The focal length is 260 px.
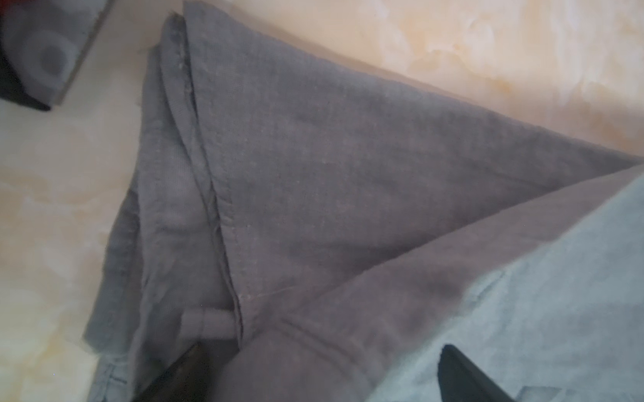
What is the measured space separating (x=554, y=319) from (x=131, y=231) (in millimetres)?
220

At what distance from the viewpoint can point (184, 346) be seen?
0.091m

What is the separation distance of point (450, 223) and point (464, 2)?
9.9cm

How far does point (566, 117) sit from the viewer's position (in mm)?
154

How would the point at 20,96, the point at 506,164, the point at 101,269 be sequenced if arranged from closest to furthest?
the point at 20,96, the point at 101,269, the point at 506,164

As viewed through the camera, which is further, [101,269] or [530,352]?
[530,352]

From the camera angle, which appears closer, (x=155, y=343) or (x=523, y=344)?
(x=155, y=343)

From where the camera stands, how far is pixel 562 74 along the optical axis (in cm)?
14.9

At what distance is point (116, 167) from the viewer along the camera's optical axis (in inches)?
3.79

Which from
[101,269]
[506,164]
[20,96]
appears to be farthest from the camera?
[506,164]

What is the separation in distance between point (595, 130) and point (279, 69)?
0.636 ft

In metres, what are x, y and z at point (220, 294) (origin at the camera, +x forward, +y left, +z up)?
(0.099, 0.040, -0.034)

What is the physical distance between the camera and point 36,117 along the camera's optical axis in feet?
0.289

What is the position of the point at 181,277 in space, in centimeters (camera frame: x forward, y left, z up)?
(9.5, 5.3, -2.7)

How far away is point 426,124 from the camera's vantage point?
12.6cm

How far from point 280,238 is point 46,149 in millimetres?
87

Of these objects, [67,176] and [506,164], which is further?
[506,164]

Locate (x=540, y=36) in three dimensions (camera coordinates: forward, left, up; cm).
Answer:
(14.1, -11.6, 8.1)

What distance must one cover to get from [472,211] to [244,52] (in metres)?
0.129

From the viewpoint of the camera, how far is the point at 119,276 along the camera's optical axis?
97mm

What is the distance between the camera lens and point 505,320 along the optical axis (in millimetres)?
139

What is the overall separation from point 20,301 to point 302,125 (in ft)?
0.401

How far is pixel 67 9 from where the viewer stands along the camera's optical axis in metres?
0.082
